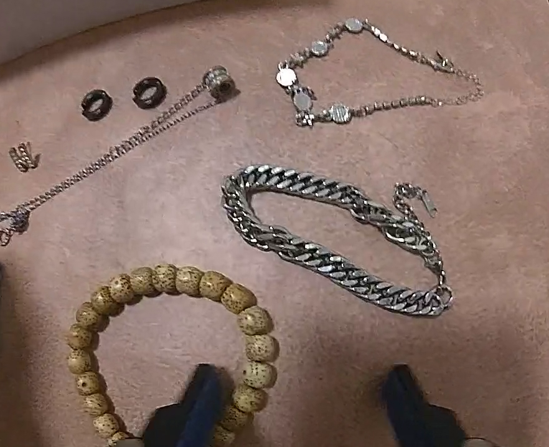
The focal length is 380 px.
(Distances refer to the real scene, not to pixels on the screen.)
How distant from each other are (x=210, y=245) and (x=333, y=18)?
109 millimetres

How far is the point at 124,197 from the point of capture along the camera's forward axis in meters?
0.137

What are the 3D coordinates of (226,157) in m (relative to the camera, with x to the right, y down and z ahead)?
(-0.017, -0.024, 0.137)

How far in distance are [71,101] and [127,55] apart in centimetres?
3.2

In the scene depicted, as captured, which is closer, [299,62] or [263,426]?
[263,426]

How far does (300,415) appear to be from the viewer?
4.55 inches

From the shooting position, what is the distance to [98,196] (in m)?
0.138

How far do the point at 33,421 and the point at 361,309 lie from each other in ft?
0.461

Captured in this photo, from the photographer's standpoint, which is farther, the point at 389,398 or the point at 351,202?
the point at 351,202

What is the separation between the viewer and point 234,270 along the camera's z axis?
12.8 cm

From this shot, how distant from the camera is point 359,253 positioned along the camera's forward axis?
126 mm

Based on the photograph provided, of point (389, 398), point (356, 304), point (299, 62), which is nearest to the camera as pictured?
point (389, 398)

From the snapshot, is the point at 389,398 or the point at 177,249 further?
the point at 177,249

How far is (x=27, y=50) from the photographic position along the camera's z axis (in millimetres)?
159

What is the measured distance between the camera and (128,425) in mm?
118

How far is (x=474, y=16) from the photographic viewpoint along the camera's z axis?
0.146 metres

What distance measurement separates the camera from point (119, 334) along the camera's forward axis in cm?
12.6

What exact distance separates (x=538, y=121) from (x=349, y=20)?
0.091 m

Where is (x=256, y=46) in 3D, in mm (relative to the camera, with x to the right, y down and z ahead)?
(-8, -74, 147)

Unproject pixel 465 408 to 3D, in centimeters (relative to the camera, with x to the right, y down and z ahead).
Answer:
(6.7, 6.3, 11.1)

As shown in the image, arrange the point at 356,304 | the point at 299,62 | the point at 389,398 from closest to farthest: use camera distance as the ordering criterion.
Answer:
the point at 389,398, the point at 356,304, the point at 299,62

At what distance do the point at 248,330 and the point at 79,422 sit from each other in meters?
0.079

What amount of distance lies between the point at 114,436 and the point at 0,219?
10.6cm
